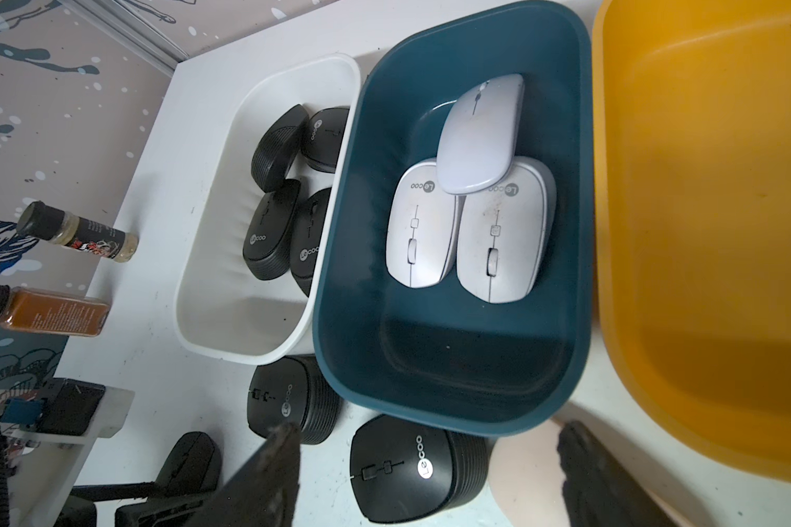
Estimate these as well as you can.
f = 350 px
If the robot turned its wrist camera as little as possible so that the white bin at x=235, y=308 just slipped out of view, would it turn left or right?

right

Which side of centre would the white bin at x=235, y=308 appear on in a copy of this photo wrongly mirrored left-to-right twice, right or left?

left

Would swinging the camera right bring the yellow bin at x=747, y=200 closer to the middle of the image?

yes

